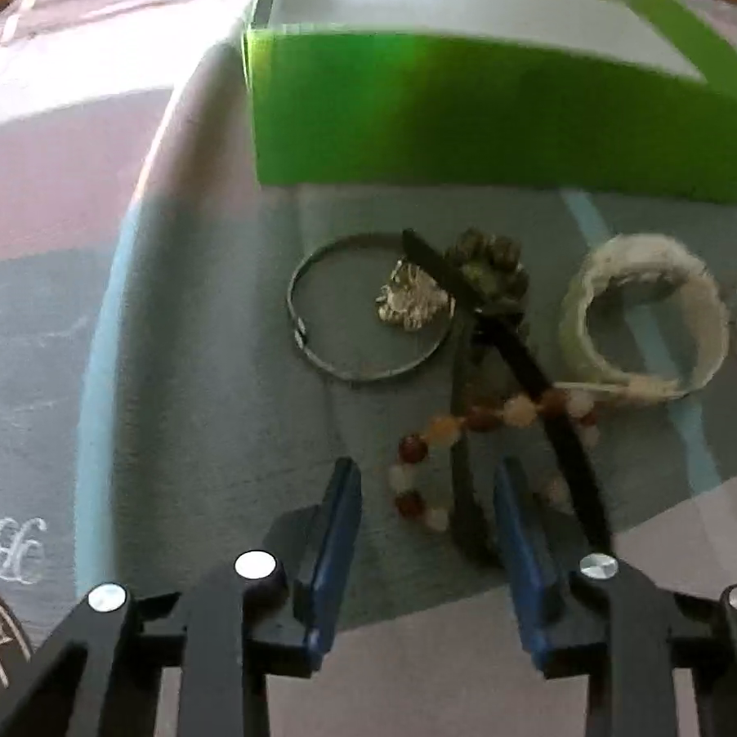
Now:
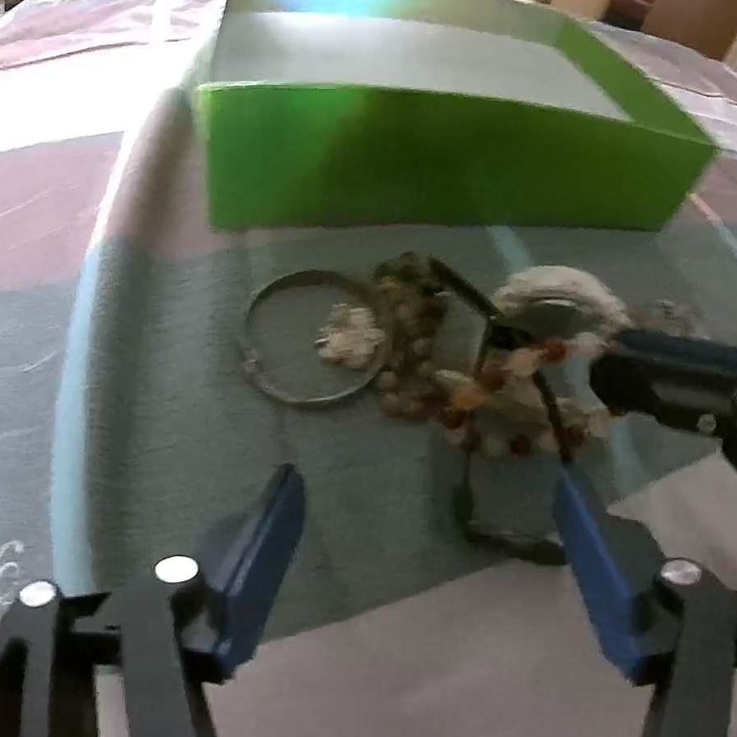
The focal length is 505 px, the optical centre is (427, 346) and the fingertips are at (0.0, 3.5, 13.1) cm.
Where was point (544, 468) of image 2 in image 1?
[613, 459]
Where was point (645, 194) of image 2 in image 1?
[726, 165]
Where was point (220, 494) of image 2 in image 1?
[262, 475]
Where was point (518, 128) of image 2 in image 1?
[593, 88]
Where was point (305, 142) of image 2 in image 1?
[362, 95]
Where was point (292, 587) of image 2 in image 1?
[353, 581]
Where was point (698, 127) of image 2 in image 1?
out of view
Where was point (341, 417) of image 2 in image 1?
[396, 393]
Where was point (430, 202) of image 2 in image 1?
[498, 163]
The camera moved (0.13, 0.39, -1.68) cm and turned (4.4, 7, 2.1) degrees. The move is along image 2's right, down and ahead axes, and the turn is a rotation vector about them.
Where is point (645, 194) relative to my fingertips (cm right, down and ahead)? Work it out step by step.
In image 1: (726, 165)
Lens distortion: too large to triangulate
Depth ≈ 26.4 cm
Right of the camera ≈ 12.7 cm
Down from the camera ≈ -8.8 cm
Offset = (right, down, depth) − fingertips = (12.7, -8.8, 26.4) − (0.0, 3.5, 13.1) = (12.7, -12.3, 13.3) cm
Would the fingertips close on that exact spot? no
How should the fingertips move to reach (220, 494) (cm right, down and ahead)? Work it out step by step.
In image 1: (262, 475)
Lens distortion: too large to triangulate
Depth ≈ 14.6 cm
Right of the camera ≈ -6.6 cm
Down from the camera ≈ 4.7 cm
Offset = (right, down, depth) − fingertips = (-6.6, 4.7, 14.6) − (0.0, 3.5, 13.1) = (-6.6, 1.2, 1.5) cm
Would the fingertips close on that exact spot? no
